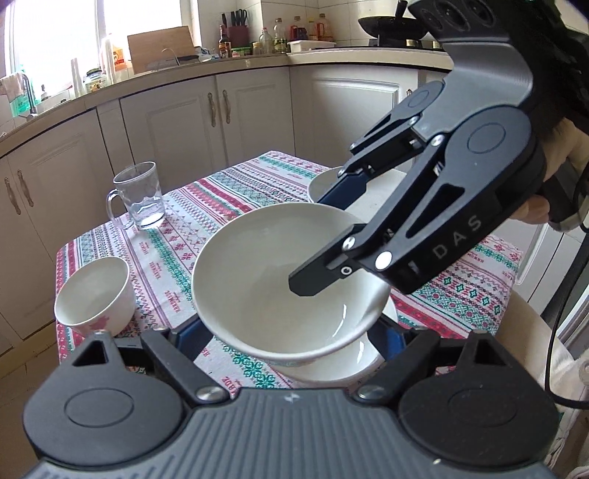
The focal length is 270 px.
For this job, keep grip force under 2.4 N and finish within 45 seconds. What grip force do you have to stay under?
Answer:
2.4 N
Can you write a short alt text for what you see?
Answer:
Black grippers around white bowls over a table with a patterned cloth in a kitchen.
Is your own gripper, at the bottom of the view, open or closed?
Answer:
It is open, with its two fingers spread apart.
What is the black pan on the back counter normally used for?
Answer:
Frying or cooking food
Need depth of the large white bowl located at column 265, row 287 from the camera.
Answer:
The large white bowl located at column 265, row 287 appears at a camera distance of 179 millimeters.
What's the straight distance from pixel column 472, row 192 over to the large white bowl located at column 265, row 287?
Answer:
distance from pixel column 472, row 192 to the large white bowl located at column 265, row 287 is roughly 138 millimeters
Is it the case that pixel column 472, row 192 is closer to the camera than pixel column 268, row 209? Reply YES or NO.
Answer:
YES.
